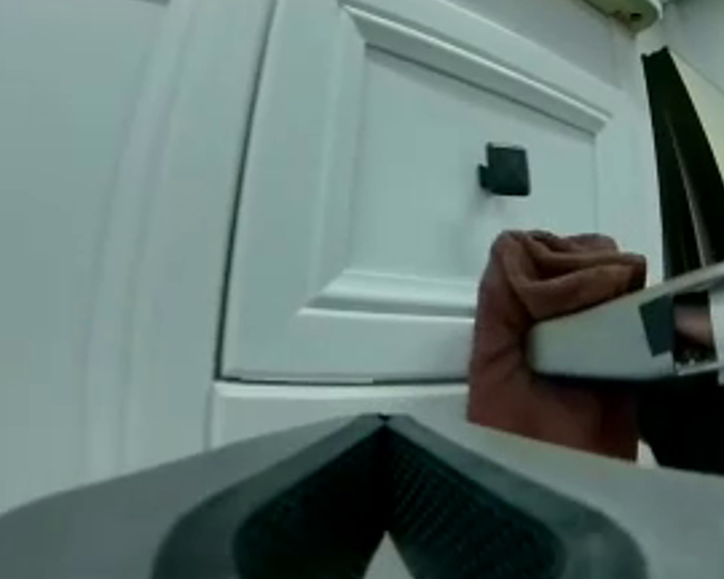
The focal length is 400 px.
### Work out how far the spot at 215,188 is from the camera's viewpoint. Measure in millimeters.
166

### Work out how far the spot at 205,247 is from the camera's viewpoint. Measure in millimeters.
165

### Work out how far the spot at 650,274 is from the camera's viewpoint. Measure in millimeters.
295

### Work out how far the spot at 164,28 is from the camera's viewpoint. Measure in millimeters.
155

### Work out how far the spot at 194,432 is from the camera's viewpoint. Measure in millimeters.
165

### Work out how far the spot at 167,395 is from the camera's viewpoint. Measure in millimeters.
161

